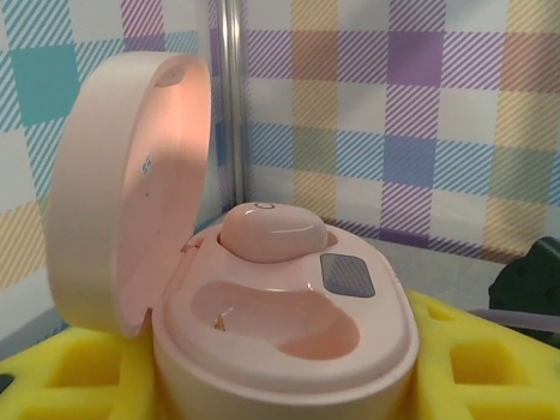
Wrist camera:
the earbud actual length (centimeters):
2.1
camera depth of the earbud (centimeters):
8.6
